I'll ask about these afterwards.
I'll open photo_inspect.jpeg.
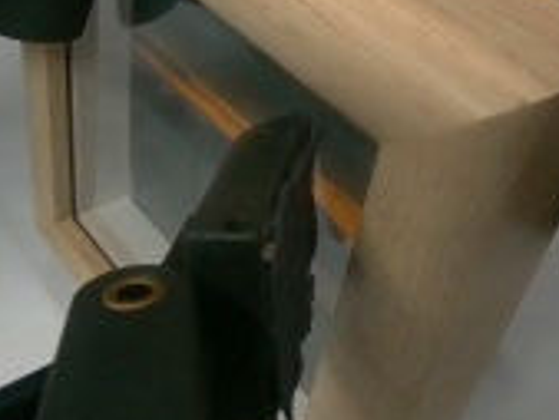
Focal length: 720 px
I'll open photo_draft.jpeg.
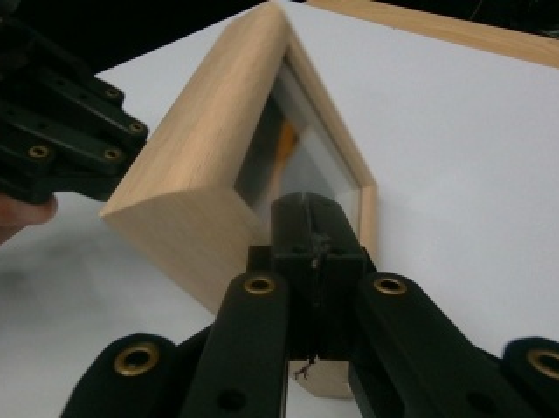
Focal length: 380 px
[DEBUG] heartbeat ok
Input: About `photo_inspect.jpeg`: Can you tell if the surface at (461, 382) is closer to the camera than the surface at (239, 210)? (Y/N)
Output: N
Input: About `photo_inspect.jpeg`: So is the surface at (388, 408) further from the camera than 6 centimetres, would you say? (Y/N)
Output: Y
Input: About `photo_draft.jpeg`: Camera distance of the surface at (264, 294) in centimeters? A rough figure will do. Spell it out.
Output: seven centimetres
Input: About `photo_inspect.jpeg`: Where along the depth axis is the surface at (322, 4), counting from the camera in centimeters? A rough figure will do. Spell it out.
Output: eight centimetres
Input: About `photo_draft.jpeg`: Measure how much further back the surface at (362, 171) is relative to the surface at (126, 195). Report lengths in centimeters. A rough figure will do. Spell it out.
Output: twelve centimetres
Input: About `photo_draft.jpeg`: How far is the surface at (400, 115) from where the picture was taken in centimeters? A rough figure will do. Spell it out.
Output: thirty centimetres
